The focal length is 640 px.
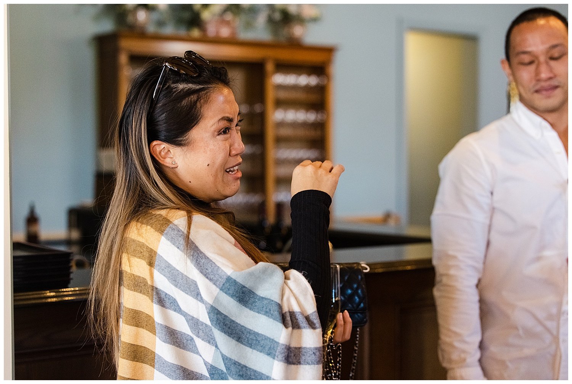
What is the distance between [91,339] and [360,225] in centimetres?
227

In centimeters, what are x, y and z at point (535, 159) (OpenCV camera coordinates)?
(73, -9, 188)

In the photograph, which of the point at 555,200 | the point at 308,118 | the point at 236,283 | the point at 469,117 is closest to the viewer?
the point at 236,283

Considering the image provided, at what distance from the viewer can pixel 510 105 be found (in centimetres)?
226

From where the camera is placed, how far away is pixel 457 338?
6.11 feet

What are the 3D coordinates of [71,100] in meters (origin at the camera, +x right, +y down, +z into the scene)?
(-1.85, -0.79, 5.55)

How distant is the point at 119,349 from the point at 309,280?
1.26 feet

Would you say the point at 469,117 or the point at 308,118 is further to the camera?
the point at 469,117

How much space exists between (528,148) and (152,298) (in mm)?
1248

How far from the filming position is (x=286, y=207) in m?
6.13

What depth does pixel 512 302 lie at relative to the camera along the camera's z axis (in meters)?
1.87

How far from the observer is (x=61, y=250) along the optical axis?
1754 millimetres

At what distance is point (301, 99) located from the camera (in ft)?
20.2

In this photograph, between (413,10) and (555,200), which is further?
(413,10)

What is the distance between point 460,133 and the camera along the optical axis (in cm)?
741

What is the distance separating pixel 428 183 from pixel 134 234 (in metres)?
6.39

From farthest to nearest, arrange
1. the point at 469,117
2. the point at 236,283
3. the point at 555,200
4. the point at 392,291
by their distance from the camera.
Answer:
the point at 469,117 → the point at 392,291 → the point at 555,200 → the point at 236,283

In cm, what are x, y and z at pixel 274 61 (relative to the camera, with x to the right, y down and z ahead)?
(-11, -122, 600)

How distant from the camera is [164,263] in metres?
1.12

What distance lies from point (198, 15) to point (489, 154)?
4331 millimetres

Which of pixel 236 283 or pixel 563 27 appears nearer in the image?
pixel 236 283

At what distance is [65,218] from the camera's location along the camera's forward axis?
559cm

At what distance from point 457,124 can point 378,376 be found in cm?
553
